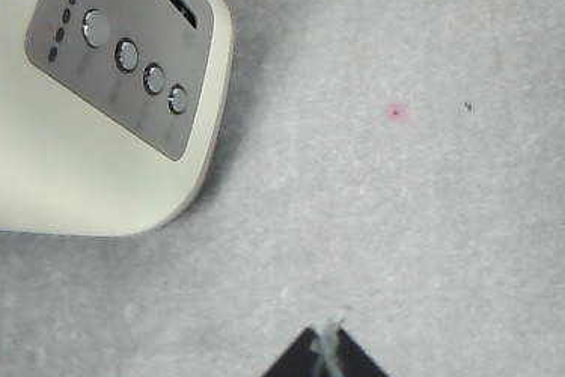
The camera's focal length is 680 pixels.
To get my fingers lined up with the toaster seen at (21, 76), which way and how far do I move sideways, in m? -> left by 0.103
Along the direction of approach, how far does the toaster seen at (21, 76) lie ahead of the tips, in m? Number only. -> 0.111
